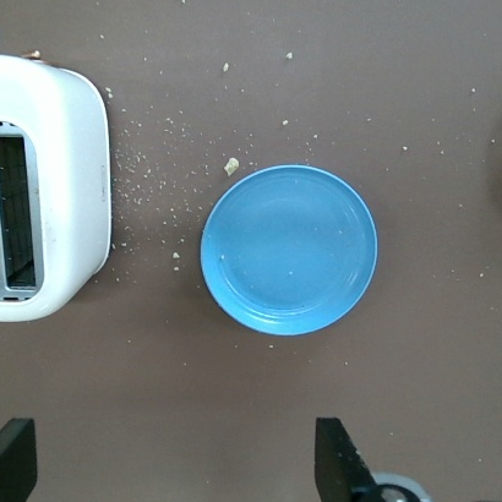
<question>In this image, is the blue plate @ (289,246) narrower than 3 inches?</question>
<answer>no</answer>
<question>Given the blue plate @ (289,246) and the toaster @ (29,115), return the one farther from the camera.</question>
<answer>the blue plate</answer>
